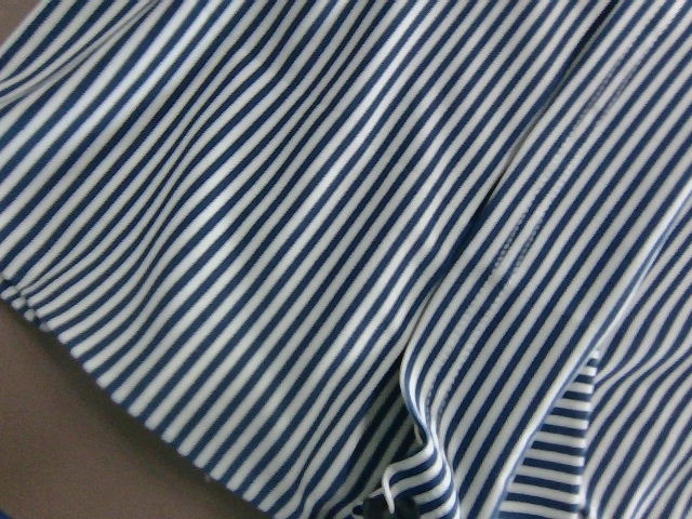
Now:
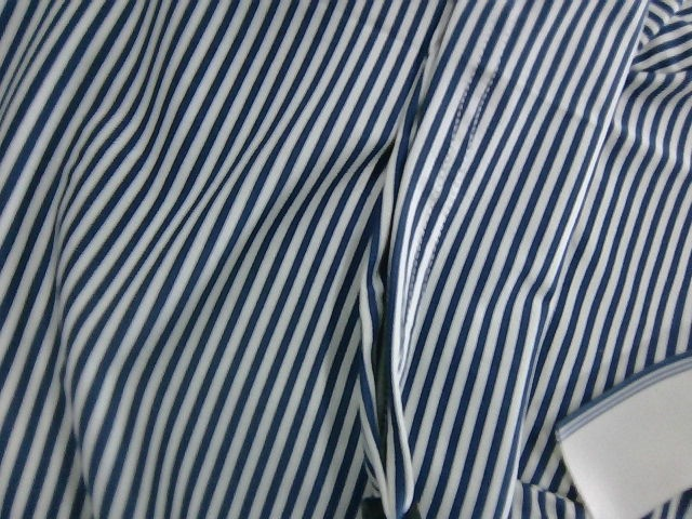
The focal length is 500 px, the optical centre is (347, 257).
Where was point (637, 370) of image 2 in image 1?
out of view
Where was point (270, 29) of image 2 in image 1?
out of view
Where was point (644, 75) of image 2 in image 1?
out of view
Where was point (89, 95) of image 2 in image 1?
out of view
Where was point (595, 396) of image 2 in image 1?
out of view
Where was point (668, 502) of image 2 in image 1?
out of view
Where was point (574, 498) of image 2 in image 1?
out of view
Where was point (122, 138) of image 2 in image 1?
out of view
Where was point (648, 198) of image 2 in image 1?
out of view
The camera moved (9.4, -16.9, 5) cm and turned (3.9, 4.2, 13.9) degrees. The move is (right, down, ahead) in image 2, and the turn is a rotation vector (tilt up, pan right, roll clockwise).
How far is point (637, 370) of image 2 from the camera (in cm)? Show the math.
Match in image 1: out of view, so can't triangulate
Depth by eye ~ 17.6 cm
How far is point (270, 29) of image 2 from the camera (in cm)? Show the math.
Match in image 1: out of view, so can't triangulate
Depth by eye ~ 17.8 cm
